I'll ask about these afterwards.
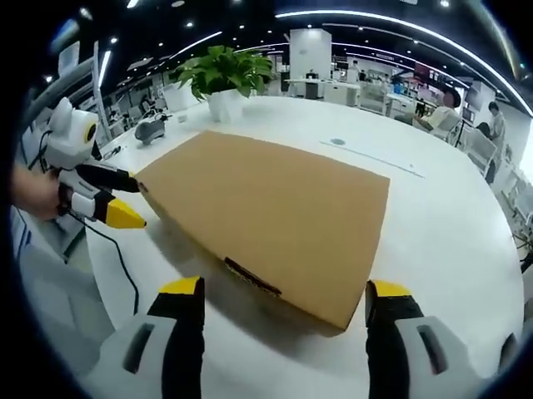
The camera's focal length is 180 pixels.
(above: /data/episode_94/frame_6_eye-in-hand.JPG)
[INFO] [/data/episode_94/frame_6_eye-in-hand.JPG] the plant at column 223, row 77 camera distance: 18.2 inches
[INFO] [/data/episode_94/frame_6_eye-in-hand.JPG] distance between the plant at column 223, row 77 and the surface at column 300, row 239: 24.1 inches
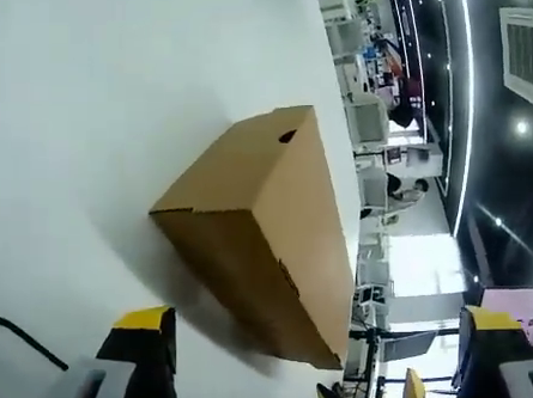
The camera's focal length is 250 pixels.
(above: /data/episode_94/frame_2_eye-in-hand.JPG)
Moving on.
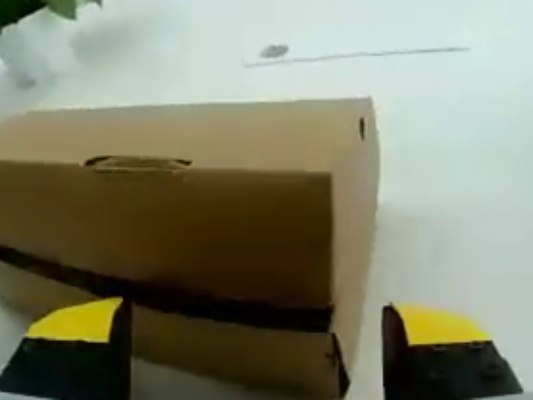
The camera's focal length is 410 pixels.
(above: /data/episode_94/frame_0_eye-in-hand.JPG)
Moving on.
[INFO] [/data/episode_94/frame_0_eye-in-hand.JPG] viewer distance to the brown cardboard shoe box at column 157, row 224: 4.6 inches
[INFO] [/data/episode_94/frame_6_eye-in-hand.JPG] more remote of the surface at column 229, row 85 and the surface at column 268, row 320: The surface at column 229, row 85
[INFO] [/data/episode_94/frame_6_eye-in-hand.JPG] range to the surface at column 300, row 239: 4.1 inches
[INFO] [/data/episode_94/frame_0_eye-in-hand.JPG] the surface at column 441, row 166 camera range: 12.1 inches
